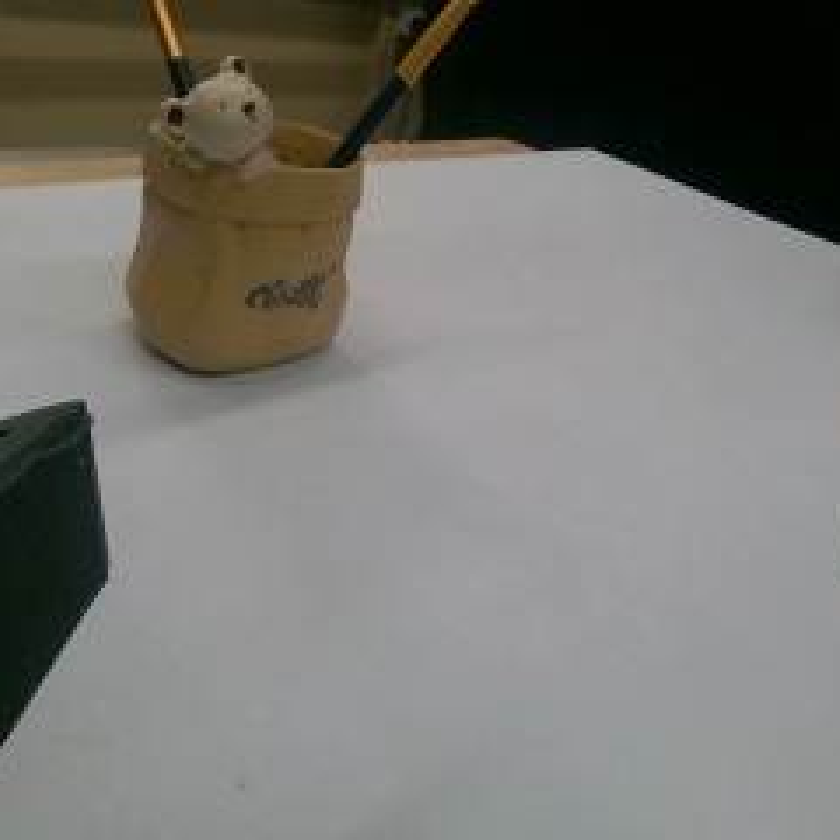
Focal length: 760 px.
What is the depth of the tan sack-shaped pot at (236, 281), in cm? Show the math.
True span ≈ 7.2 cm
Edges: (143, 235), (344, 259)
Apparent span = √((344 − 143)² + (259 − 235)²) = 202 px
Distance = focal length × true span ÷ apparent span = 760 × 7.2 ÷ 202 = 27.1 cm
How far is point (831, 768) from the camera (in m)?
0.184
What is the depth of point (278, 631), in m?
0.189
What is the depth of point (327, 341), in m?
0.306
